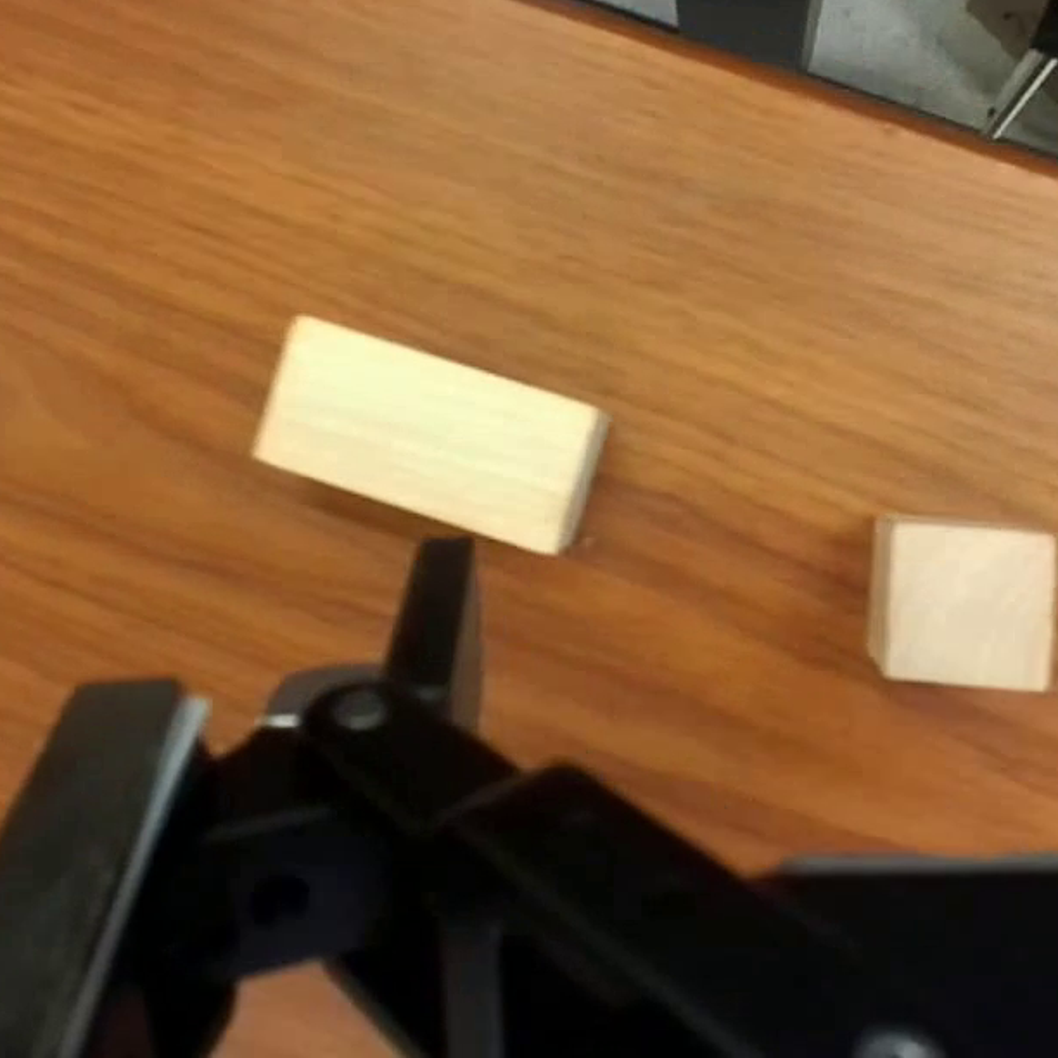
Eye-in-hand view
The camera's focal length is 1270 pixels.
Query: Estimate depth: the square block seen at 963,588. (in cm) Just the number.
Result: 22.8
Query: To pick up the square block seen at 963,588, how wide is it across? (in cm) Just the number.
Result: 3.2
